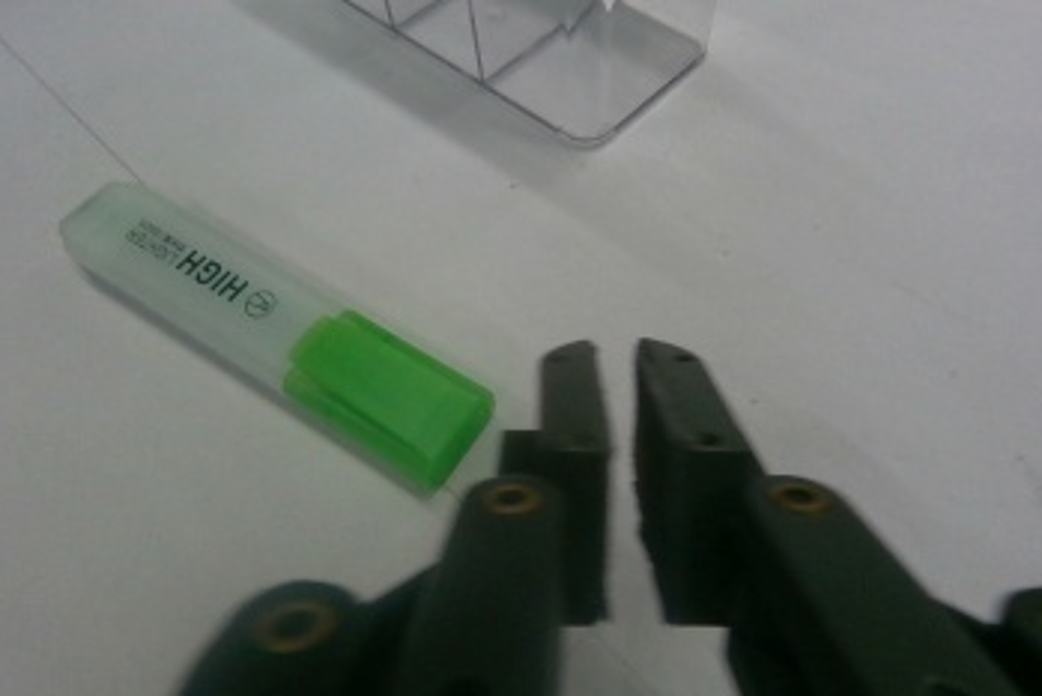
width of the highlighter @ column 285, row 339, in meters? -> around 0.026 m
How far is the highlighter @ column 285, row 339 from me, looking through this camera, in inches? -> around 5.6 in
